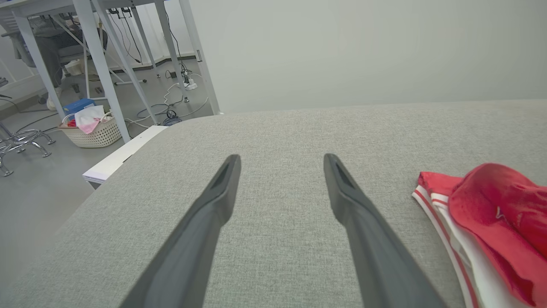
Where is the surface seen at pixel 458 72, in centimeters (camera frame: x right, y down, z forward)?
(52.2, -20.8, 56.6)

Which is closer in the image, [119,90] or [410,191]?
[410,191]

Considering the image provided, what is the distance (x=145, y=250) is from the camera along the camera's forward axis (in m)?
0.21

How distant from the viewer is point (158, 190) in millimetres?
287

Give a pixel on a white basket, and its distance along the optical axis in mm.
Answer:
(92, 130), 1102 mm

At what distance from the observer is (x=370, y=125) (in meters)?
0.34

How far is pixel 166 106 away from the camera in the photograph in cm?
158.0

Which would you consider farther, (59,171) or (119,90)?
(119,90)

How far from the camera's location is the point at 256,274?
0.595 ft

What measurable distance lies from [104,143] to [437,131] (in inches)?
58.58

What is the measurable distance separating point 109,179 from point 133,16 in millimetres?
2355

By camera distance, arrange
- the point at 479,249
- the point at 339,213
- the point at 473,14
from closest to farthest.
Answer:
the point at 339,213
the point at 479,249
the point at 473,14

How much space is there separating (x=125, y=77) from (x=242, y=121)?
263.1 centimetres

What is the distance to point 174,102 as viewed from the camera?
164.2 centimetres

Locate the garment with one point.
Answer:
(491, 201)

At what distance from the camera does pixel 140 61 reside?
7.761ft

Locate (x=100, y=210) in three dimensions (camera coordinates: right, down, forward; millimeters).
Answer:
(-238, 90, 277)

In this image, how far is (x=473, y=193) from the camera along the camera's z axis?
0.18 meters

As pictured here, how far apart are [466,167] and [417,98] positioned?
475 millimetres
